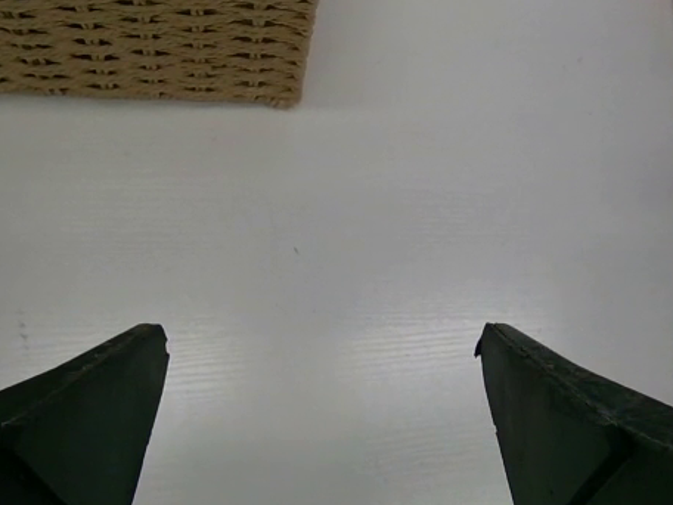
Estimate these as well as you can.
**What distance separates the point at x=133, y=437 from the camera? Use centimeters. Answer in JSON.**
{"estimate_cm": 12.8}

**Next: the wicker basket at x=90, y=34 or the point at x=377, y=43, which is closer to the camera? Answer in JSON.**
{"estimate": "wicker basket at x=90, y=34"}

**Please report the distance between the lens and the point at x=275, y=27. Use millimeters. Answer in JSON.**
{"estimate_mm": 351}

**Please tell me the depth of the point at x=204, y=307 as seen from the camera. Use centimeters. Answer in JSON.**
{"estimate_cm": 38.6}

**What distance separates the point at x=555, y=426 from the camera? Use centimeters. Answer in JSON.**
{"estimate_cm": 9.7}

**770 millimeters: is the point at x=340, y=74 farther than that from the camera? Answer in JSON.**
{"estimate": false}

